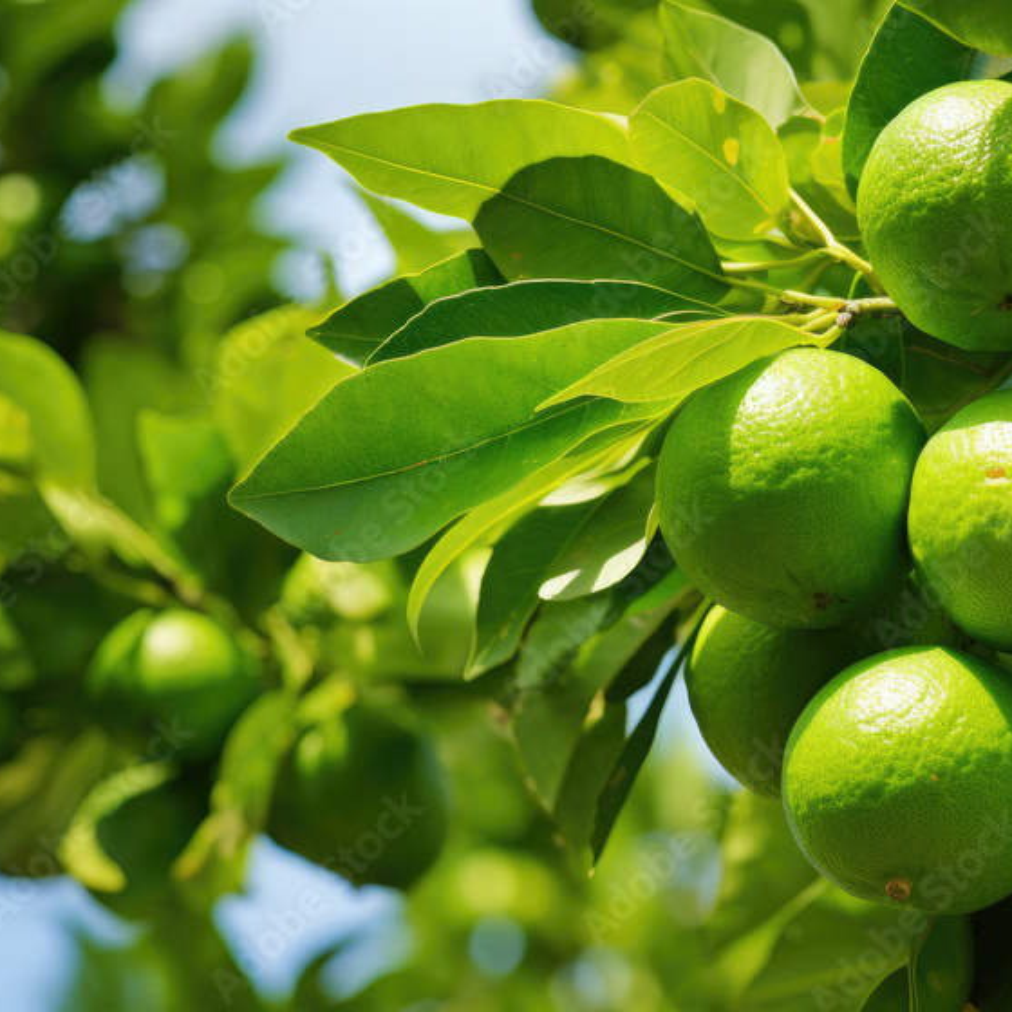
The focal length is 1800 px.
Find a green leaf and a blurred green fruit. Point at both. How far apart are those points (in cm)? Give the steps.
Green leaf: pixel (432, 440), depth ≈ 33.3 cm
Blurred green fruit: pixel (364, 797), depth ≈ 55.0 cm
Offset in the image plane ≈ 11.9 cm
Depth offset = 55.0 - 33.3 = 21.7 cm
Straight-line distance = sqrt(offset in the image plane^2 + depth offset^2) = sqrt(11.9^2 + 21.7^2) = 24.7 cm
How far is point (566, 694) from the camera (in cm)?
46.4
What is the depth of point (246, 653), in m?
0.578
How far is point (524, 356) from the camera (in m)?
0.330
